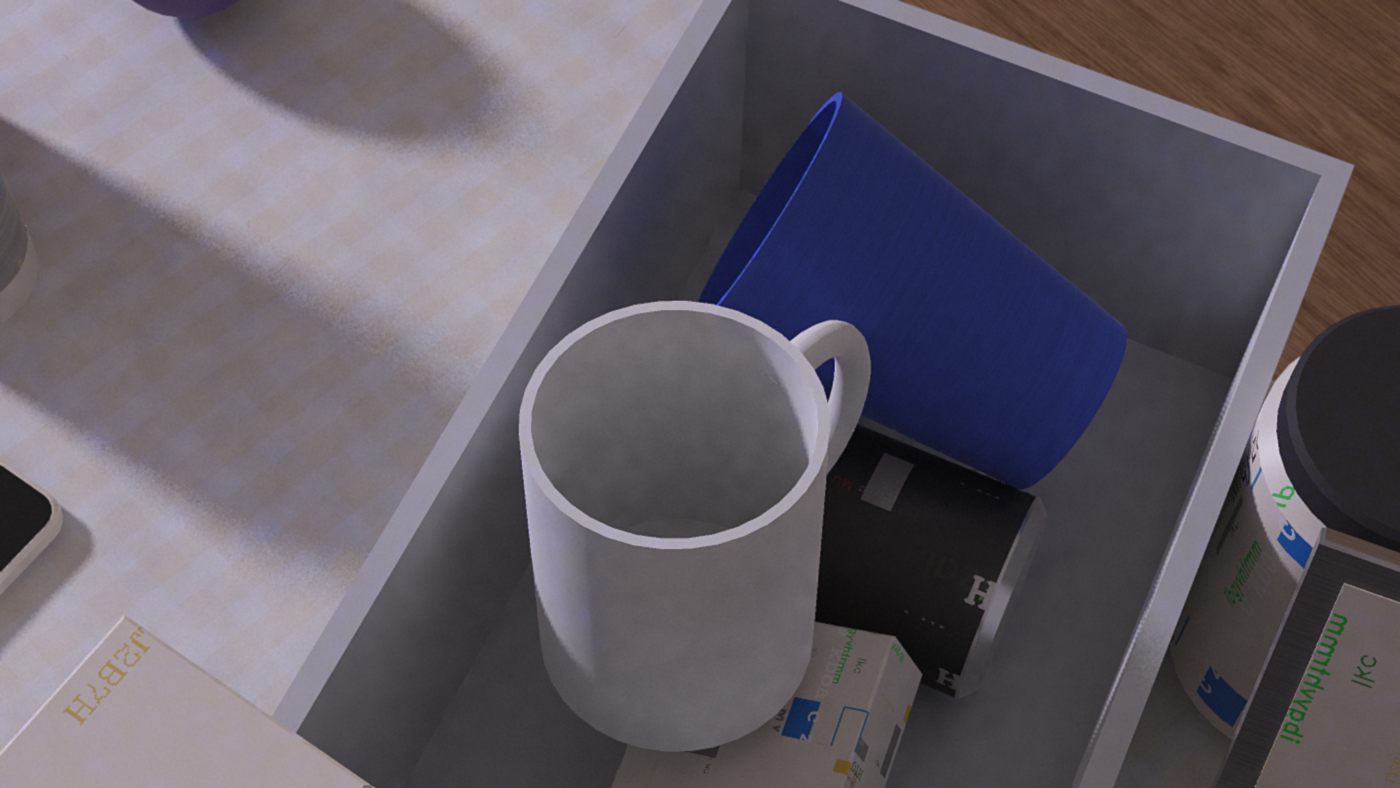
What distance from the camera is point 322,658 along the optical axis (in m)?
0.572

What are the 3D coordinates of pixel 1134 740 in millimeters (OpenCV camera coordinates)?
(135, 108, 692)

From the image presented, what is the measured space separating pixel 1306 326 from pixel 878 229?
4.404ft

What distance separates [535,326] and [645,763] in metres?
0.129

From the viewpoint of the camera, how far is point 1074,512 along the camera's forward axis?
2.393ft

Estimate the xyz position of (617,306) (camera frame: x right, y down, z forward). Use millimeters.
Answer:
(-26, -27, 698)

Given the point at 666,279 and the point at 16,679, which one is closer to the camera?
the point at 16,679

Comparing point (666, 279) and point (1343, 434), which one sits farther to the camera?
point (666, 279)

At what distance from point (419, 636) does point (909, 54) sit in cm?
23.5

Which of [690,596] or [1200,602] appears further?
[1200,602]

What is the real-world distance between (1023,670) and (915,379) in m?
0.117

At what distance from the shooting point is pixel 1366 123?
6.550ft

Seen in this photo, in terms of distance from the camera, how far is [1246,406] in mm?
615

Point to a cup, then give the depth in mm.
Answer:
(922, 299), 630 mm

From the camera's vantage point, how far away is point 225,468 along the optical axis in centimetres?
73.6

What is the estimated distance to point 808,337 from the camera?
0.592 meters

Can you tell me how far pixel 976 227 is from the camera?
25.34 inches

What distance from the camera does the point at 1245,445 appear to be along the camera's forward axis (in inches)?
23.96
